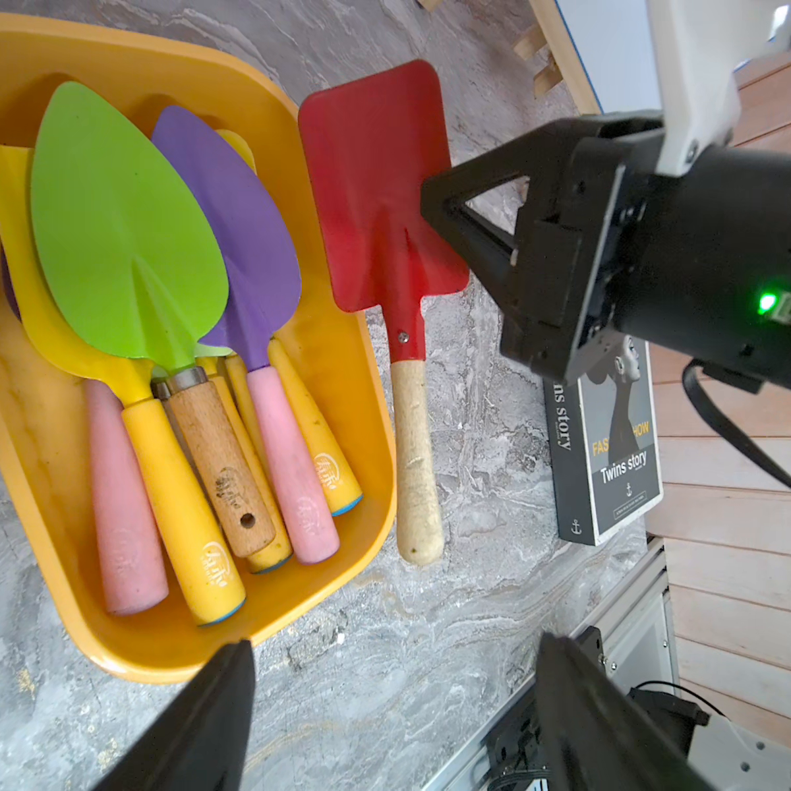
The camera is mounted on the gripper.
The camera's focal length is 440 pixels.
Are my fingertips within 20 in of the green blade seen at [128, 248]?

Yes

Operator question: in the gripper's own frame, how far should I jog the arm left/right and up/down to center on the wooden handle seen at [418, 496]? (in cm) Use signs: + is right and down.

(0.9, 2.5)

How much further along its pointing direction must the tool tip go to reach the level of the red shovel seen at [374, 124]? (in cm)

14.4

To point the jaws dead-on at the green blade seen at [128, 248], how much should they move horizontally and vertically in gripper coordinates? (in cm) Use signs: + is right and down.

(-10.7, -6.0)

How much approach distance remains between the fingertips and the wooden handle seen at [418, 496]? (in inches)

3.3

